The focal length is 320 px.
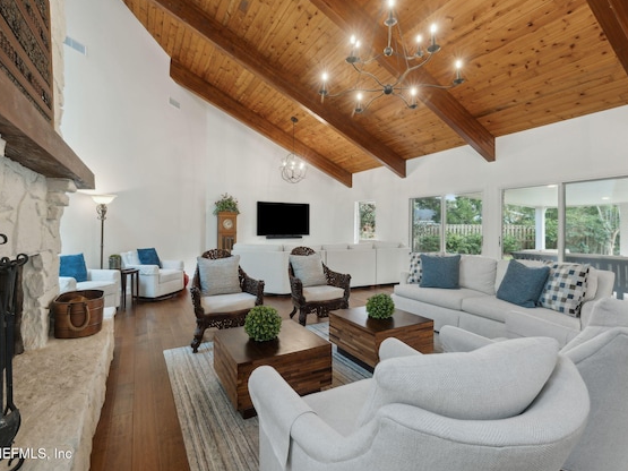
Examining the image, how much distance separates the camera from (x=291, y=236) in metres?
8.63

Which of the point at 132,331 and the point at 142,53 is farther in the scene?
the point at 142,53

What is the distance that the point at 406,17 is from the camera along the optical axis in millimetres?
3733

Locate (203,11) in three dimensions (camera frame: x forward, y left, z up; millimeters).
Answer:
(4573, 1599, 3216)

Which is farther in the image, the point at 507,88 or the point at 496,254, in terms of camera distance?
the point at 496,254

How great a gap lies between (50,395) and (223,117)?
7.18 m

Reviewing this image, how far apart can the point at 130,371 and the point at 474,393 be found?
9.23ft

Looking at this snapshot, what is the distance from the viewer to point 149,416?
2.08 metres

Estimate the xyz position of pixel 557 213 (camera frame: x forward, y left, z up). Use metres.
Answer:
(4.79, -3.58, 0.33)

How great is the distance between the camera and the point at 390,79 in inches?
192

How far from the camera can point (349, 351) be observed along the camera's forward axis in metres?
2.90

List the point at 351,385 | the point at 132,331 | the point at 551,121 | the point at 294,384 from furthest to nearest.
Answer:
the point at 551,121, the point at 132,331, the point at 294,384, the point at 351,385

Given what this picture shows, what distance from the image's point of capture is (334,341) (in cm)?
311

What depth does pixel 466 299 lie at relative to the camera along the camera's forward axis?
11.6 feet

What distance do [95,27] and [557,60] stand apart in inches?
258

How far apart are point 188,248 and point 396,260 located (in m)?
4.50

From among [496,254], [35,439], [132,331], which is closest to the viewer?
[35,439]

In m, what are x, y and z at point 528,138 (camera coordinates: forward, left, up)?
(4.97, -3.29, 1.49)

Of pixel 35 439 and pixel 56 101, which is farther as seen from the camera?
pixel 56 101

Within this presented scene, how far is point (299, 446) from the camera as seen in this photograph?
3.39 ft

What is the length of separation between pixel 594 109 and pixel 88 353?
599 cm

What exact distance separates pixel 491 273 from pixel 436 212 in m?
3.07

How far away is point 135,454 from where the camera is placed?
173 centimetres
